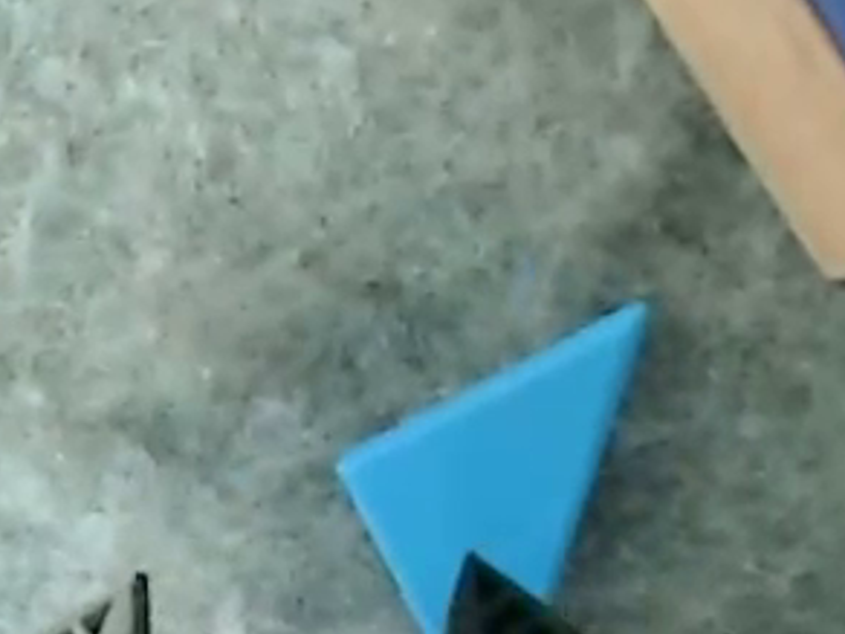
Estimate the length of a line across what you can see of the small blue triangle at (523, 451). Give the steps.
True size ~ 1.8 cm
Endpoints: (487, 381), (571, 543)
Apparent size = sqrt((571 - 487)**2 + (543 - 381)**2) = 182 px
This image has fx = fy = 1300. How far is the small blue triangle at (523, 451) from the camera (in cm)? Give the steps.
Distance from the camera = focal length * true size / apparent size = 1300 * 1.8 / 182 = 12.9 cm
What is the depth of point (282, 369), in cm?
14.4
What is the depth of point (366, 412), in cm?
14.3
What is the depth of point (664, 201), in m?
0.135
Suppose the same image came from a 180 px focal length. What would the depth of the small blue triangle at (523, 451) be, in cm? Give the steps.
Distance from the camera = focal length * true size / apparent size = 180 * 1.8 / 182 = 1.8 cm
